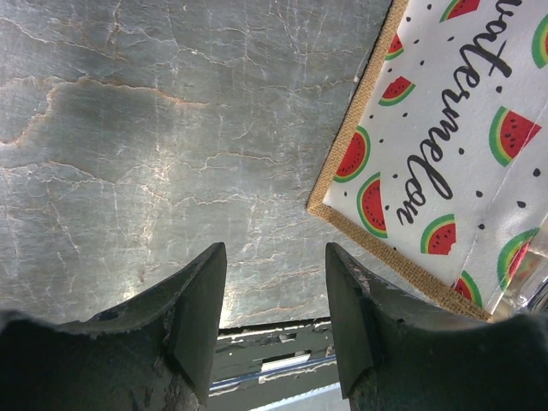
Operator: Given 0.072 m, is the spot at pixel (36, 103) nearer the camera than that?
[A] No
[B] Yes
Robot: A
Operator: Depth reading at the spot at pixel (491, 53)?
[A] 0.096 m
[B] 0.189 m
Robot: B
Operator: From the camera, how far is the spot at pixel (145, 262)?
[A] 0.230 m
[B] 0.129 m
Robot: A
Operator: With the spot at pixel (384, 83) as zero, what's the depth of the spot at pixel (263, 292)?
[A] 0.088 m
[B] 0.033 m
[C] 0.054 m
[D] 0.020 m
Robot: C
Operator: Could you tell me how far apart the spot at pixel (449, 124) and the spot at pixel (309, 281) really are?
[A] 0.378 m
[B] 1.374 m
[C] 0.721 m
[D] 0.198 m
Robot: D
Operator: Distance, the spot at pixel (145, 262) to the spot at pixel (36, 103)?
[A] 0.066 m
[B] 0.116 m
Robot: B
